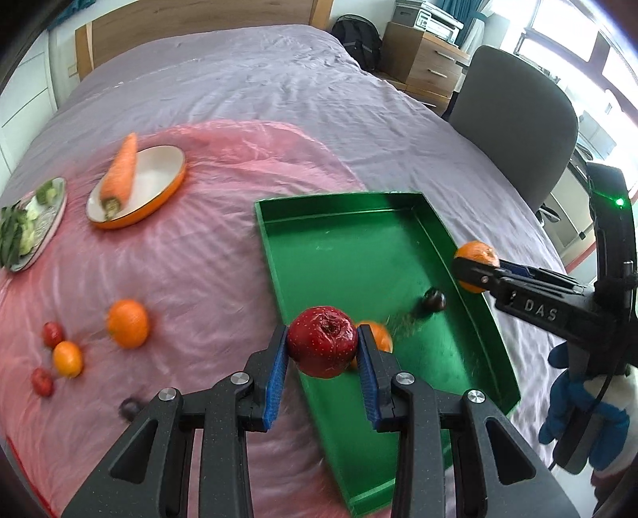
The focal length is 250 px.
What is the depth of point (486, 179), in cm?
42.4
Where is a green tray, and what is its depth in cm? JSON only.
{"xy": [343, 255], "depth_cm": 26.0}
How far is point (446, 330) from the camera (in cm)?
23.8
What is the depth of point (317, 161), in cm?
32.5
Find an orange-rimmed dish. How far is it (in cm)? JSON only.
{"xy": [156, 187], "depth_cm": 26.9}
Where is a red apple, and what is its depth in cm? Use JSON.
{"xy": [322, 346], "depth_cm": 9.7}
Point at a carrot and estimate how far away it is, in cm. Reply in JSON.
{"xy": [120, 175], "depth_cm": 22.3}
